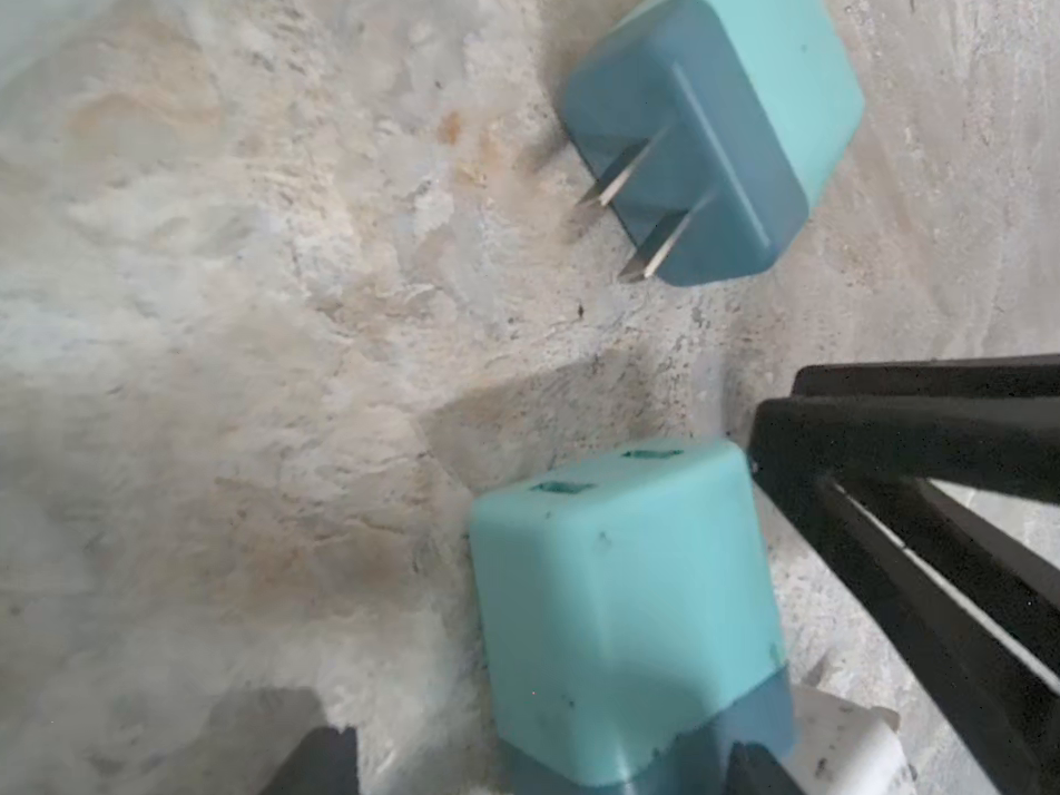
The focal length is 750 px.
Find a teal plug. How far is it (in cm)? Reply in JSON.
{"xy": [631, 630], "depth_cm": 9.5}
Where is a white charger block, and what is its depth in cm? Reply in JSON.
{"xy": [847, 764], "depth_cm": 12.5}
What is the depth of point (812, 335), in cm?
16.6
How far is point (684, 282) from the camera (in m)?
0.129
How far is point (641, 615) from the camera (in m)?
0.096
